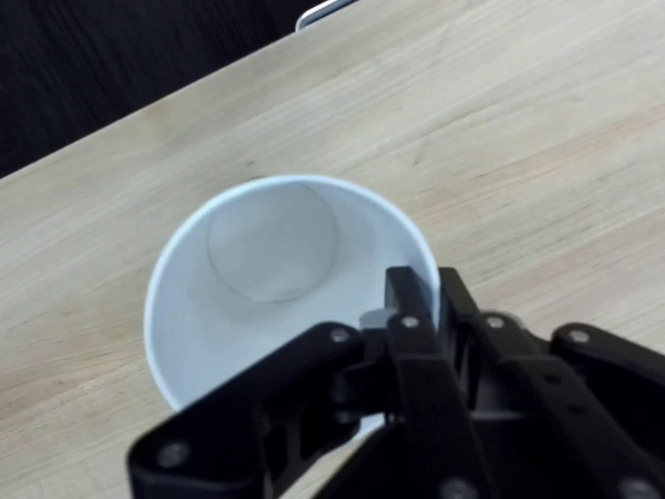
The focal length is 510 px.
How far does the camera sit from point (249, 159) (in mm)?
245

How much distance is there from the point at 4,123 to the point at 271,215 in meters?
1.111

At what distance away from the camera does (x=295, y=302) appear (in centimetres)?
25.0

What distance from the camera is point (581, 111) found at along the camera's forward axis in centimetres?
24.4

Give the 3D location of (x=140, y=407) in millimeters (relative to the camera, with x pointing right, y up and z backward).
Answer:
(-105, -87, -280)

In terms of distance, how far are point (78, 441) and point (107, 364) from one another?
5.3cm

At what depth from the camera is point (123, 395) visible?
278 millimetres

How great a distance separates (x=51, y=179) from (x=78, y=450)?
0.153 metres

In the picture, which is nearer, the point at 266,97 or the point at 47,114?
the point at 266,97

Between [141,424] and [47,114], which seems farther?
[47,114]

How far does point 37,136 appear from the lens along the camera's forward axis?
109.6 cm

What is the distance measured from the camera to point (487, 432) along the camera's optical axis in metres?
0.092

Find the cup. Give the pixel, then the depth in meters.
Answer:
(275, 242), 0.243 meters

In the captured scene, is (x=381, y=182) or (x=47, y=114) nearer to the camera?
(x=381, y=182)

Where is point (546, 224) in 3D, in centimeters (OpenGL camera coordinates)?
(10.8, 1.3, -25.7)

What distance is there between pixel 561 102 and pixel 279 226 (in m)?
0.146

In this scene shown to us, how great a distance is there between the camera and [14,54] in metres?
1.051

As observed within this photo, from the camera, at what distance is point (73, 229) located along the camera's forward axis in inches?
9.92
